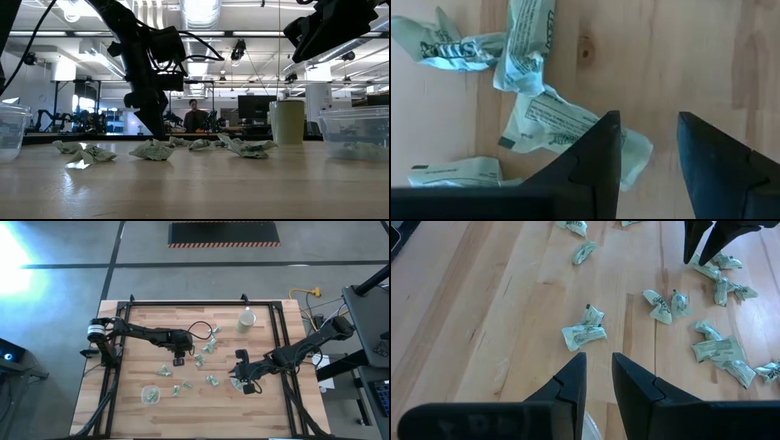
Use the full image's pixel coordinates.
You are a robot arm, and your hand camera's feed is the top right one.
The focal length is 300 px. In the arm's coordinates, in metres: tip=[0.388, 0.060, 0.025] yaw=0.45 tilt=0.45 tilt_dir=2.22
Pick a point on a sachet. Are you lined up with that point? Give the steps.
Sachet: at (634, 155)
Going straight down, the gripper lands at: (651, 120)
Gap right in the image ≈ -0.007 m
Gap up in the image ≈ -0.014 m
Image right, in the arm's axes = (cos(yaw), sin(yaw)) = (cos(0.45), sin(0.45)) = (0.900, 0.435)
Image up, in the arm's axes = (-sin(yaw), cos(yaw)) = (-0.435, 0.900)
Move = gap right · image right + gap up · image up = -0.007 · (0.900, 0.435) + (-0.014) · (-0.435, 0.900) = (0.000, -0.016) m
Target = tip + move = (0.388, 0.060) + (0.000, -0.016) = (0.388, 0.044) m
Distance to move = √(0.000² + (-0.016)²) = 0.016 m
Lined up (within 0.02 m)? 0.016 < 0.02, so yes
